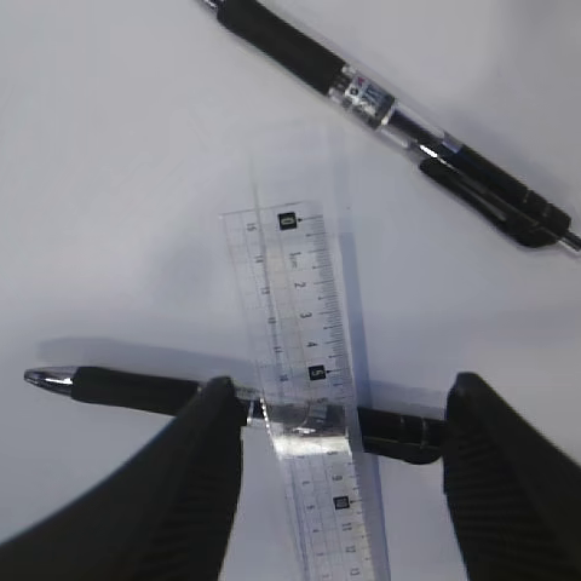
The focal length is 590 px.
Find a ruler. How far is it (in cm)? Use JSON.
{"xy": [279, 245], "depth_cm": 17.4}
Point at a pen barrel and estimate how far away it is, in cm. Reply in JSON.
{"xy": [316, 65], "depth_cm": 17.4}
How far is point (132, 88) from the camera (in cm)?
18.2
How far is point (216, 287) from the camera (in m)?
0.19
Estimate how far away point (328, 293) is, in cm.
18.0
